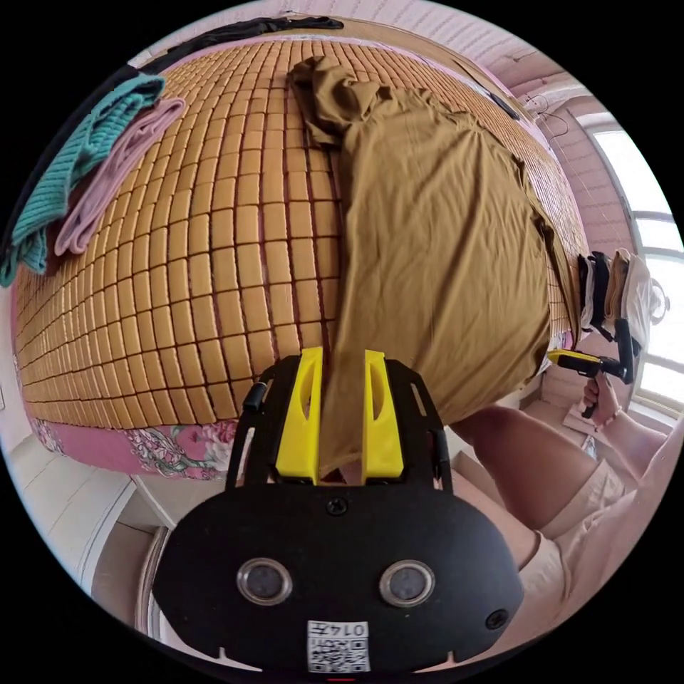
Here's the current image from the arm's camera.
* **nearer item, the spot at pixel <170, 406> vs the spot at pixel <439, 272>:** the spot at pixel <170, 406>
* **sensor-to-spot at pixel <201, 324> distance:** 16.0 centimetres
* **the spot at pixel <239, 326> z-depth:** 17.0 centimetres
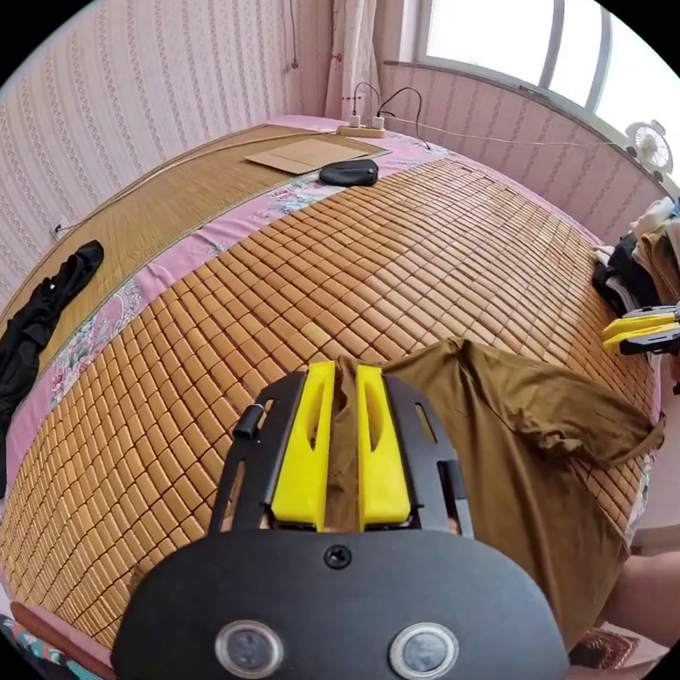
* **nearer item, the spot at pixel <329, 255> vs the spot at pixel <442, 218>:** the spot at pixel <329, 255>
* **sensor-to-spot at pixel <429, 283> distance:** 38.9 centimetres
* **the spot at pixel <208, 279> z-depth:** 40.4 centimetres
